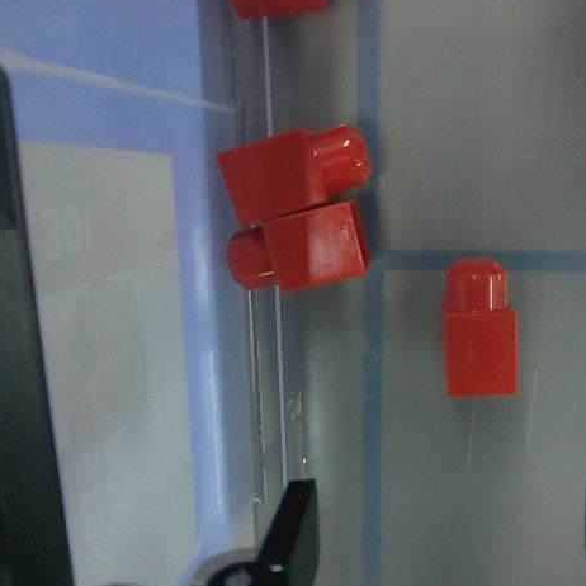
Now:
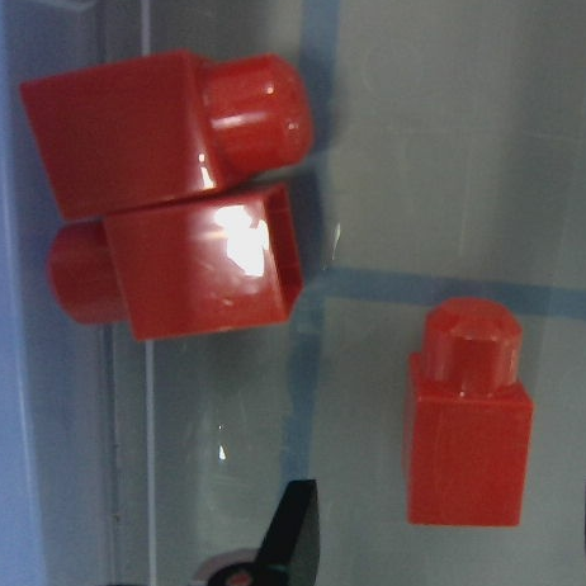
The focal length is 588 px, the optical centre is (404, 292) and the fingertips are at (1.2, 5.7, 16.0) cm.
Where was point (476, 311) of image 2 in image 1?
[478, 263]
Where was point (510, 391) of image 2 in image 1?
[502, 307]
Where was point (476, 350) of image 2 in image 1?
[479, 284]
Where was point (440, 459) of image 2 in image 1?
[463, 352]
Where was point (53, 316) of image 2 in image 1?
[228, 289]
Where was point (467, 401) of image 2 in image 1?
[476, 315]
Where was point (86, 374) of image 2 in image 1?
[243, 327]
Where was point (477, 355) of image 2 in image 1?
[480, 287]
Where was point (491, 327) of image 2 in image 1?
[487, 270]
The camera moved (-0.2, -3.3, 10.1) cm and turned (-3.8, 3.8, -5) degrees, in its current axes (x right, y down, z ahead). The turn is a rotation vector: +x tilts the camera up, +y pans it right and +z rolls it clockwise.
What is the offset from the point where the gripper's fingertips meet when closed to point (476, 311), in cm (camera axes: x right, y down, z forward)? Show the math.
Same point in image 1: (478, 263)
Lens distortion: small
Without the rotation = (478, 263) rotated by (3.8, -3.8, 5) degrees = (443, 229)
Disparity in y = 229 - 311 = -82 px
Pixels from centre = 229 - 292 = -63 px
Depth = (focal length · move down - pixels from centre · move ahead) / disparity = (588 · (-3.3) - (-63) · 10.1) / (-82) = (-1940.4 - (-636.3)) / (-82) = -1304.1 / (-82) = 15.9 cm
Right of the camera = (x - centre x) · depth / focal length = (476 - 404) · 15.9 / 588 = 1.9 cm
Down from the camera = (y - centre y) · depth / focal length = (311 - 292) · 15.9 / 588 = 0.5 cm
Offset = (right, down, depth) - fingertips = (1.9, 0.5, 15.9) - (1.2, 5.7, 16.0) = (0.7, -5.2, -0.1) cm
Is that point where the fingertips would close? no
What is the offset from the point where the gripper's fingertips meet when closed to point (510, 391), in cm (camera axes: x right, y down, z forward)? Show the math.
Same point in image 1: (502, 307)
Lens distortion: small
Without the rotation = (502, 307) rotated by (3.8, -3.8, 5) degrees = (462, 275)
Disparity in y = 275 - 391 = -116 px
Pixels from centre = 275 - 292 = -17 px
Depth = (focal length · move down - pixels from centre · move ahead) / disparity = (588 · (-3.3) - (-17) · 10.1) / (-116) = (-1940.4 - (-171.7)) / (-116) = -1768.7 / (-116) = 15.2 cm
Right of the camera = (x - centre x) · depth / focal length = (510 - 404) · 15.2 / 588 = 2.7 cm
Down from the camera = (y - centre y) · depth / focal length = (391 - 292) · 15.2 / 588 = 2.6 cm
Offset = (right, down, depth) - fingertips = (2.7, 2.6, 15.2) - (1.2, 5.7, 16.0) = (1.5, -3.1, -0.8) cm
Is that point where the fingertips would close? no
